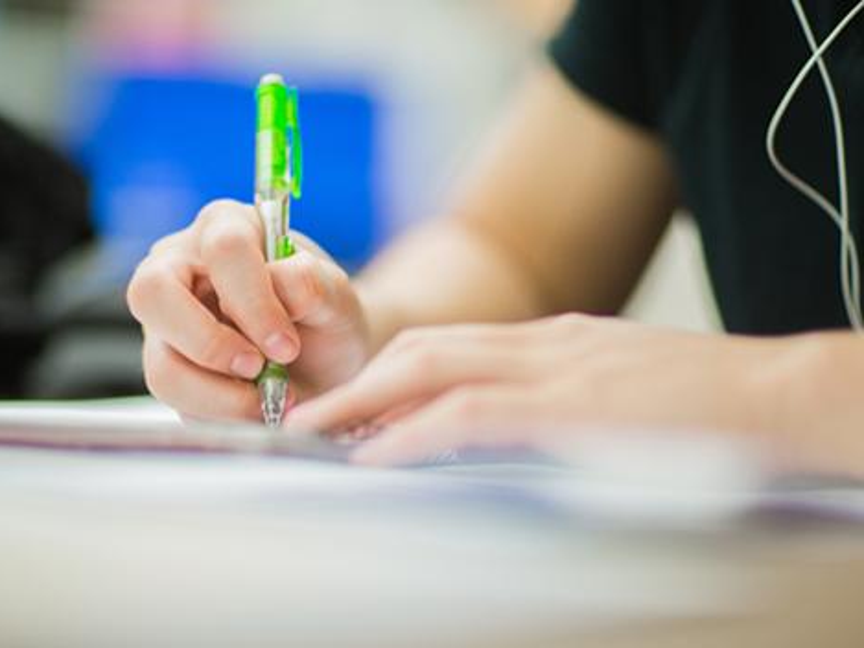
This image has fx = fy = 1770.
Distance of the pen clip located at (293, 144) relative to the green pen located at (277, 207)? In inches, please. Answer: approximately 1 inch
How long is the green pen located at (277, 207)? In inches, please. Answer: approximately 5 inches
Find the distance between the green pen located at (277, 207) and the camera. In inches, please. Answer: approximately 27 inches
